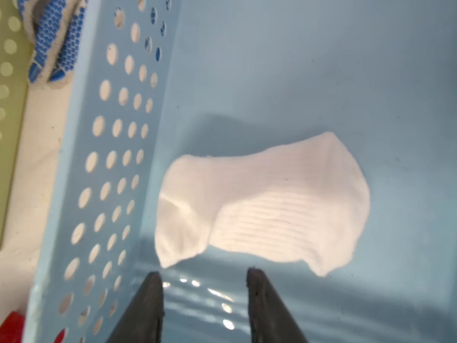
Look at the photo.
Distance the end effector must still advance to draw even with the plain white sock near 262,200? 5.8 cm ahead.
Find the gripper displacement, left-right and up-down in the camera view, that aligns it with the blue basket near 119,113. Translate 4.2 cm to the left and 4.2 cm up.
Is the plain white sock near 262,200 on the left or right of the gripper as seen in the photo? Going by the photo, right.
what's the forward distance to the blue basket near 119,113 from the fingertips along the tool axis Still 5.4 cm.
